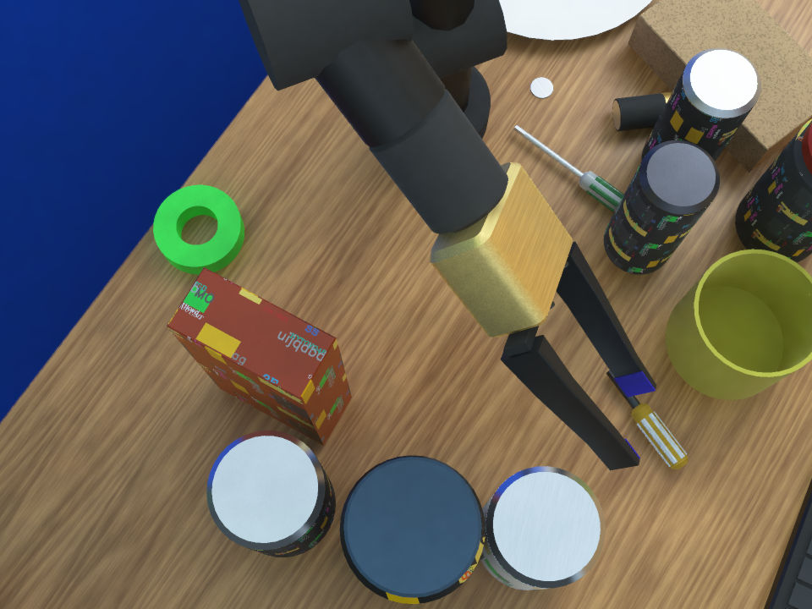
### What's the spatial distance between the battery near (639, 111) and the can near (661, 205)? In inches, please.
Roughly 6.4 in.

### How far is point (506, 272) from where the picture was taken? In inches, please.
Roughly 20.4 in.

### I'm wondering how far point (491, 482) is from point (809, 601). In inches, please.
Roughly 9.1 in.

